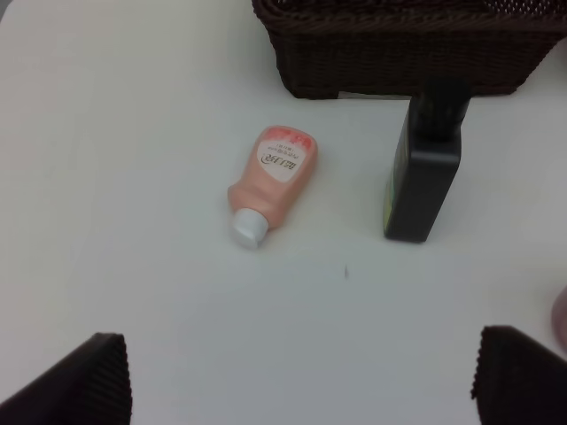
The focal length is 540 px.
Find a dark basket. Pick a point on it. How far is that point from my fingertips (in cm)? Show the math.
Where the fingertips would meet: pixel (302, 347), depth ≈ 12.4 cm
Dark basket: pixel (353, 46), depth ≈ 46.7 cm
Ahead = object depth − fingertip depth = 46.7 − 12.4 = 34.3 cm
Right of the fingertips ≈ 5.3 cm
Down from the fingertips ≈ -17.7 cm
Straight-line distance = √(ahead² + right² + down²) = √(34.3² + 5.3² + (-17.7)²) = 39.0 cm
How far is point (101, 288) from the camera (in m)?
0.40
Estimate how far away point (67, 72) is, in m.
0.54
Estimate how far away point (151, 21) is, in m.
0.59
